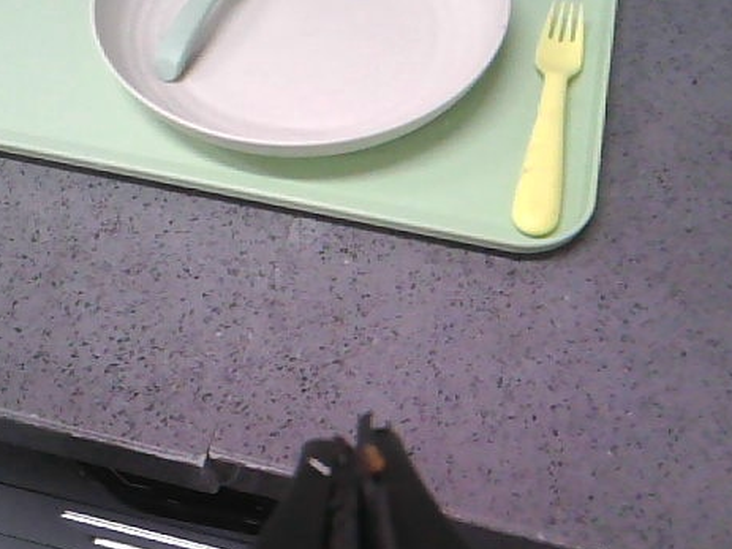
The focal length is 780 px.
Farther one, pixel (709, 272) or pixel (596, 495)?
pixel (709, 272)
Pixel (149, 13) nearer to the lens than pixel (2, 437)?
no
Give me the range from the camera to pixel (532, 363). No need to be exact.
about 34 cm
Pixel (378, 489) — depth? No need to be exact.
about 9 cm
